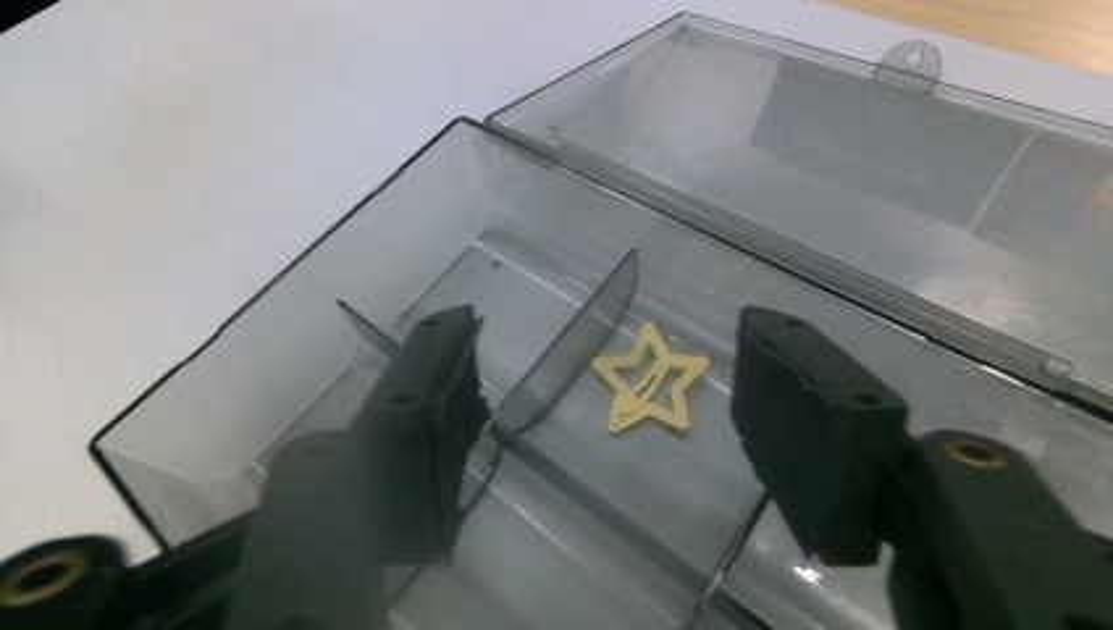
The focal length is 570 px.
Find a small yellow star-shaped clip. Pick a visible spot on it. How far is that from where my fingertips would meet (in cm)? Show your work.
Where the fingertips would meet: pixel (600, 347), depth ≈ 11.2 cm
Small yellow star-shaped clip: pixel (636, 408), depth ≈ 15.0 cm
Ahead = object depth - fingertip depth = 15.0 - 11.2 = 3.8 cm
Right of the fingertips ≈ 1.2 cm
Down from the fingertips ≈ 1.8 cm
Straight-line distance = √(ahead² + right² + down²) = √(3.8² + 1.2² + 1.8²) = 4.4 cm
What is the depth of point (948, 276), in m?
0.16
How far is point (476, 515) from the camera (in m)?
0.14
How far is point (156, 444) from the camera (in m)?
0.13
